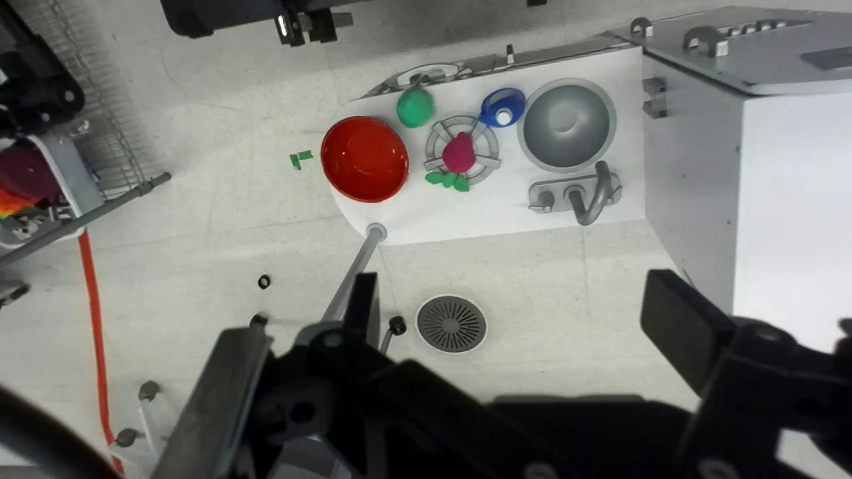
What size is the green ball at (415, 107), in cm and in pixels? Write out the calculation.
Physical span ≈ 6.4 cm
Edge pixels: (409, 89), (421, 125)
Apparent span = √((421 − 409)² + (125 − 89)²) = 38 px
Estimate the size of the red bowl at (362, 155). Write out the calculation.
Physical span ≈ 15.7 cm
Edge pixels: (321, 159), (407, 159)
Apparent span = 407 − 321 = 86 px
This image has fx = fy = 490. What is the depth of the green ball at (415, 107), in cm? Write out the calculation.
Distance from the camera = focal length × physical span / apparent span = 490 × 6.4 / 38 = 82.5 cm
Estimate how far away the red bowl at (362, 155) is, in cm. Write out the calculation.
Distance from the camera = focal length × physical span / apparent span = 490 × 15.7 / 86 = 89.5 cm
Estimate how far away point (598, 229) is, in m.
1.348
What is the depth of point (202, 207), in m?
1.613
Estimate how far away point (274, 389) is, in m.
0.106
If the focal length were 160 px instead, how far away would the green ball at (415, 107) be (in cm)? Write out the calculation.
Distance from the camera = focal length × physical span / apparent span = 160 × 6.4 / 38 = 26.9 cm
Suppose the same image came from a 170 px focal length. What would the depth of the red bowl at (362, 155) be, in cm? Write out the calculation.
Distance from the camera = focal length × physical span / apparent span = 170 × 15.7 / 86 = 31.0 cm
